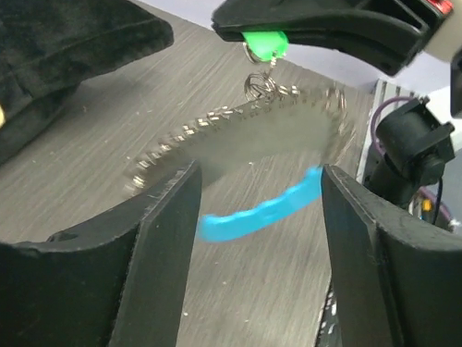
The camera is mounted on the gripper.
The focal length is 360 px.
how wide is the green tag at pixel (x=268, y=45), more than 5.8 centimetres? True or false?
false
